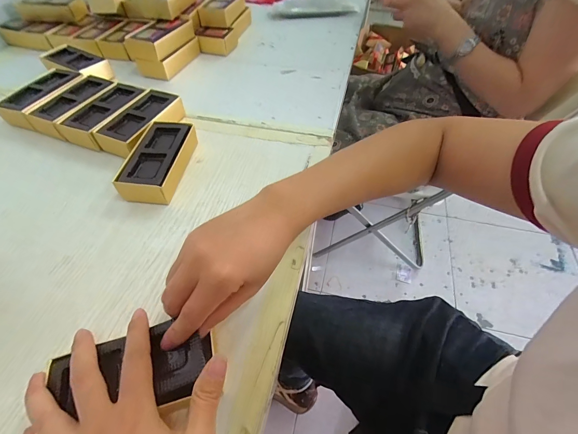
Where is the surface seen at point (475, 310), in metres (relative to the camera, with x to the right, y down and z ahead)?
(0.635, 0.317, 1.016)

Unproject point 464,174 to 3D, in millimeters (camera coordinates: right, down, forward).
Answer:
(163, -40, 278)

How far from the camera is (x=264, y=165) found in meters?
0.387

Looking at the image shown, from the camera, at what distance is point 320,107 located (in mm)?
461

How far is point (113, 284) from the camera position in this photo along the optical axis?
288 millimetres

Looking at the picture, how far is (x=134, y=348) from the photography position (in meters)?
0.207

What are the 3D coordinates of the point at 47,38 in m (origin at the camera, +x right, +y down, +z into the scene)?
(-0.465, -0.345, 0.575)

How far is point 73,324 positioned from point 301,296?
0.333 meters

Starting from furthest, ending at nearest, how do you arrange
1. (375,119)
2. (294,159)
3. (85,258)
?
(375,119), (294,159), (85,258)

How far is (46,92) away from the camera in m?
0.443

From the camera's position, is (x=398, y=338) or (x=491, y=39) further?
(x=491, y=39)

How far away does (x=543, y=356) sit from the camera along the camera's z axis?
0.707 ft

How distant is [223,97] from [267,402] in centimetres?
43.7

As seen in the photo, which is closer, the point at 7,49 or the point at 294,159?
the point at 294,159

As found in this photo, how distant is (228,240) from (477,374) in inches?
14.14

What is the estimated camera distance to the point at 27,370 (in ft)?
0.795

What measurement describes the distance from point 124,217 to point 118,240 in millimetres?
30

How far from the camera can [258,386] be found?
233 mm

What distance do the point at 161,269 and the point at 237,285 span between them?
13.1 cm

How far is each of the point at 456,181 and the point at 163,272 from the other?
295 millimetres

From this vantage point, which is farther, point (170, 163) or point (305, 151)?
point (305, 151)

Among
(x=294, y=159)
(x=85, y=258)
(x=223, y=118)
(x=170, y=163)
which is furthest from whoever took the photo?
(x=223, y=118)

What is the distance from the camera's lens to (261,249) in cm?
21.7
